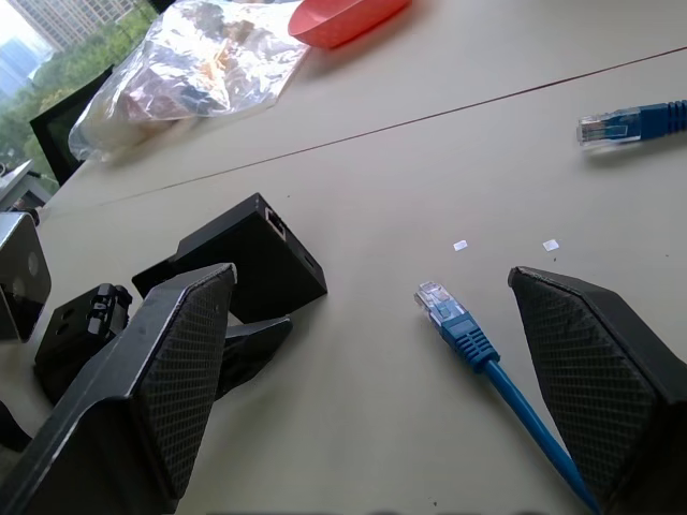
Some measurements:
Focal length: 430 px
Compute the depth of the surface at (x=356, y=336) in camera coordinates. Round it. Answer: 19 centimeters.
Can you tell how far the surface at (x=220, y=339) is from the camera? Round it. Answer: 9 centimeters.
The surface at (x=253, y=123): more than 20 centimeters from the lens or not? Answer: Yes.
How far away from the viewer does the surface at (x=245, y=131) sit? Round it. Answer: 43 centimeters.
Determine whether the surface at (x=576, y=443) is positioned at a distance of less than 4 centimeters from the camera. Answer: No.
